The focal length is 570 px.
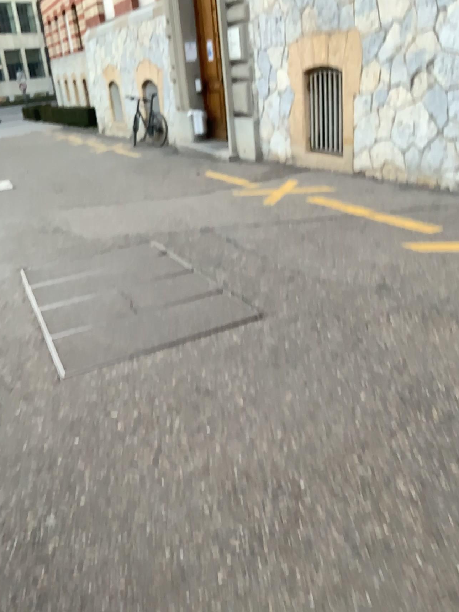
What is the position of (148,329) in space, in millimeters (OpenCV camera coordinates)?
(-464, 134, 3275)

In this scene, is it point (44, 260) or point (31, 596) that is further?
point (44, 260)

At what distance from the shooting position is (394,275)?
139 inches

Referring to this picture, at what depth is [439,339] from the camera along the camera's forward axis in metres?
2.71

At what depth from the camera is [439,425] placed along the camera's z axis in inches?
83.9

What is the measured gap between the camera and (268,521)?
1.80 meters

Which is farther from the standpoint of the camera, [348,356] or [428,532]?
[348,356]

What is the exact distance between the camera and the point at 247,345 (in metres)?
2.93

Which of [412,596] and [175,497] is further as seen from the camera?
[175,497]

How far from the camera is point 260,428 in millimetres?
2256

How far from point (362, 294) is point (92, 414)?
66.7 inches

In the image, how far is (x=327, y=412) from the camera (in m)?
2.30

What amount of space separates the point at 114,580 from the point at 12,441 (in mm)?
969

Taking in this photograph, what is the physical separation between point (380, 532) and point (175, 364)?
4.61 feet

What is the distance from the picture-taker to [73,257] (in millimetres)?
4803

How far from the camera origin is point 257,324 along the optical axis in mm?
3154

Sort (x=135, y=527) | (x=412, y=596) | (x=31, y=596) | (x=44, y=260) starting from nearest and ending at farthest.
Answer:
1. (x=412, y=596)
2. (x=31, y=596)
3. (x=135, y=527)
4. (x=44, y=260)

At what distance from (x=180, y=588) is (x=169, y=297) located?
7.42 ft

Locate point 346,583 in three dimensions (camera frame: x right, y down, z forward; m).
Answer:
(0.31, 0.75, 1.56)

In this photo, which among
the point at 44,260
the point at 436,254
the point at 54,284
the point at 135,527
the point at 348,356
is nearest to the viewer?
the point at 135,527

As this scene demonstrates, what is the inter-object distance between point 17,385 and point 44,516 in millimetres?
1060

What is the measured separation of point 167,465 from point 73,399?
755 mm

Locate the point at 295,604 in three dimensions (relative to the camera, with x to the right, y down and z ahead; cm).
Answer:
(17, 78, 152)
